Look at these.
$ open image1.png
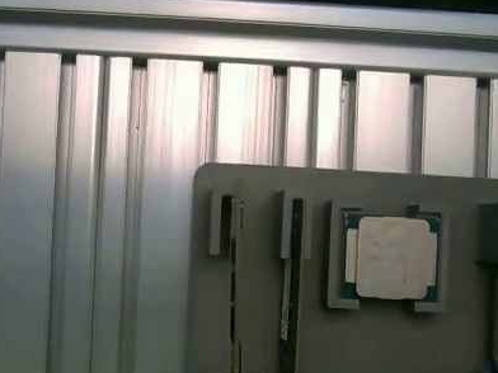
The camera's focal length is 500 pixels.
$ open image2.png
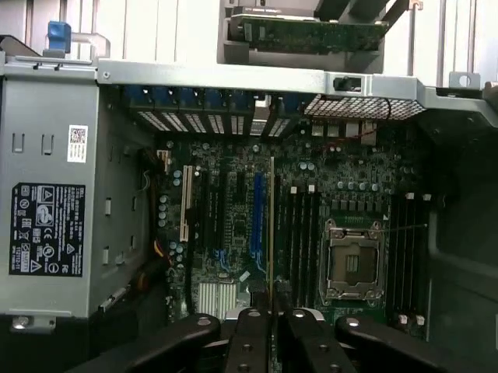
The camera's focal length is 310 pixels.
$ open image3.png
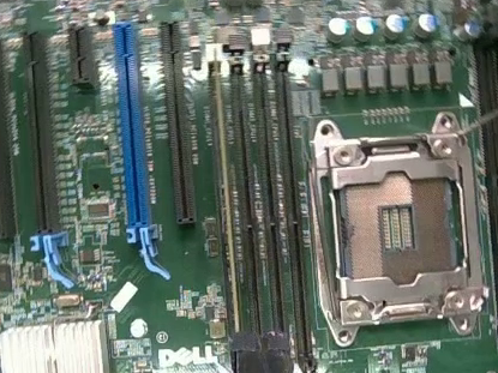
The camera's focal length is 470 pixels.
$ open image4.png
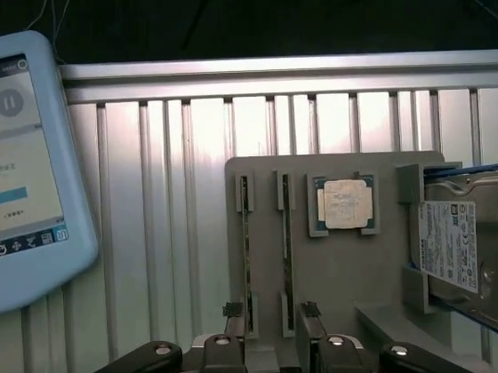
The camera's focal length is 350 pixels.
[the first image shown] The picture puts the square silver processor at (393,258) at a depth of 27 centimeters.
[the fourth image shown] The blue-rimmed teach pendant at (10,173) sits 29 centimeters from the camera.
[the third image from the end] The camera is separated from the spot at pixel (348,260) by 36 centimeters.
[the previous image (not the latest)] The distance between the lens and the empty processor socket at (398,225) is 22 centimeters.
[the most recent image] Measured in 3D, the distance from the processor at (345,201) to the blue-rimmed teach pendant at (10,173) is 29 centimeters.
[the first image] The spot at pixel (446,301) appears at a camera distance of 29 centimeters.
